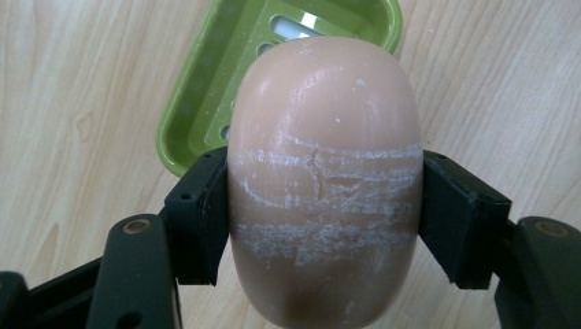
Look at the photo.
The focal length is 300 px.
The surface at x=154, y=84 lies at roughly 19 centimetres from the camera.
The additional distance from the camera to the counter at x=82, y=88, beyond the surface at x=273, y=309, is 12 centimetres.
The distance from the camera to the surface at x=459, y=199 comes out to 7 centimetres.
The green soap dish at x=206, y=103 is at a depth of 17 centimetres.
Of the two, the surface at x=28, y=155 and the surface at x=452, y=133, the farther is the surface at x=28, y=155.
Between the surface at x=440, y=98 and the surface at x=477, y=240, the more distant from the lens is the surface at x=440, y=98.
